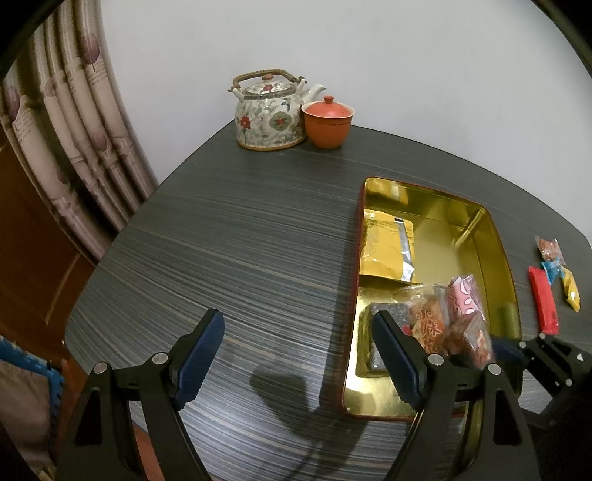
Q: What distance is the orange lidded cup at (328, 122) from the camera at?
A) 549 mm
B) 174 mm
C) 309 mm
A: C) 309 mm
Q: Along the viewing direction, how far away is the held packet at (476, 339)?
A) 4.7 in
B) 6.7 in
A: A) 4.7 in
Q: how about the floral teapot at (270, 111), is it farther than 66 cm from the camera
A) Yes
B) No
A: B) No
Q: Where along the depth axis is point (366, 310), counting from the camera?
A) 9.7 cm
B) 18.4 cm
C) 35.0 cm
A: B) 18.4 cm
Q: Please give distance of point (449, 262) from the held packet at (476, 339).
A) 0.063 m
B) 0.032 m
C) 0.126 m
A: C) 0.126 m
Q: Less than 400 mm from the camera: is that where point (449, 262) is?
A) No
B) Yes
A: B) Yes
